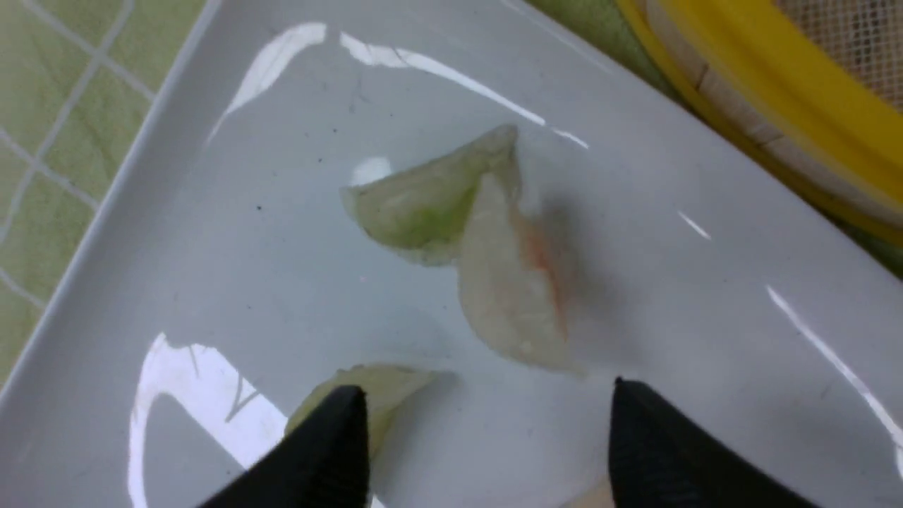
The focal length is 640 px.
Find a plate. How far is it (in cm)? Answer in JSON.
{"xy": [230, 295], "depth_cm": 18.8}
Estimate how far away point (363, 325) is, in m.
0.178
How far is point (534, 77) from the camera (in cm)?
14.7
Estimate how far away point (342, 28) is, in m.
0.160
